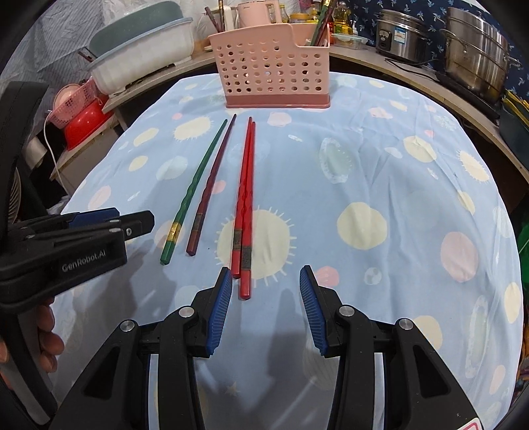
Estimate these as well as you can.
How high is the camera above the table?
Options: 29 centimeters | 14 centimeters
14 centimeters
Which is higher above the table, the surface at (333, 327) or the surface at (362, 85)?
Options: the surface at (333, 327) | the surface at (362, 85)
the surface at (333, 327)
